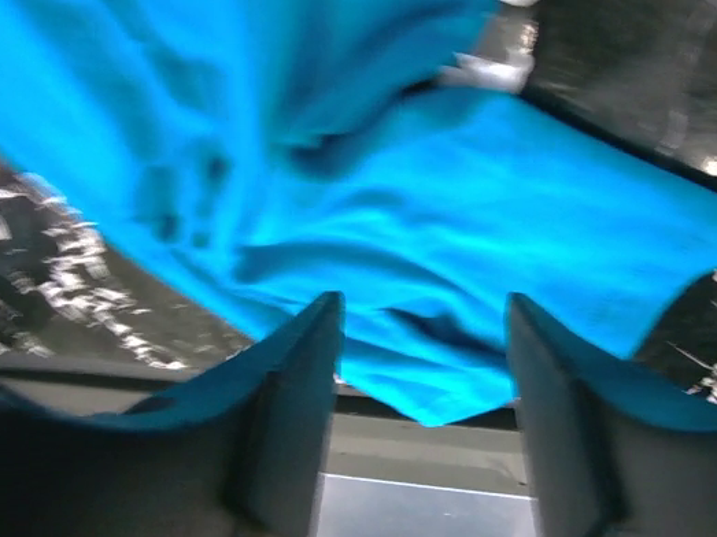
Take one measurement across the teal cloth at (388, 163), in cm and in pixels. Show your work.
True size: about 21.4 cm
Edges: (11, 163), (640, 163)
Apparent size = 640 - 11 = 629 px
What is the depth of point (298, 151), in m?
0.163
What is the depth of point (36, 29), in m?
0.142
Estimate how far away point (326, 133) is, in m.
0.159
